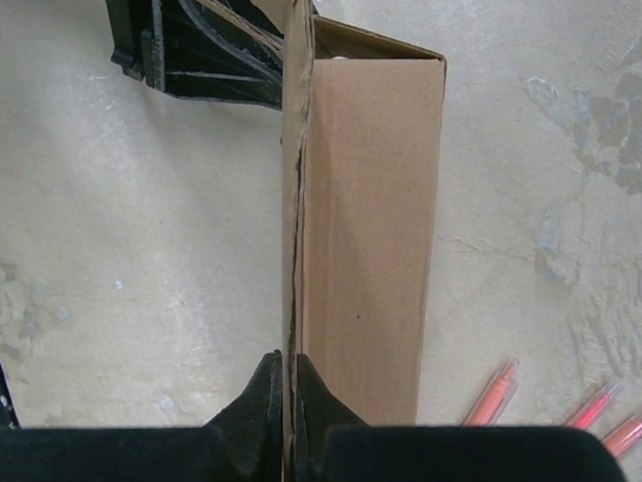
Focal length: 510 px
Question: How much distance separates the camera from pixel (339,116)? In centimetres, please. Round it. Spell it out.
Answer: nineteen centimetres

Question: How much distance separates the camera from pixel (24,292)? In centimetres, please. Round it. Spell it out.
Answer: thirty-two centimetres

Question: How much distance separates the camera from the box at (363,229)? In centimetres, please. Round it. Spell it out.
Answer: twenty centimetres

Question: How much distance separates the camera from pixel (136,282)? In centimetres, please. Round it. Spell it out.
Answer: thirty-two centimetres

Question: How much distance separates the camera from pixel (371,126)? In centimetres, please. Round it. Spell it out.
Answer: nineteen centimetres

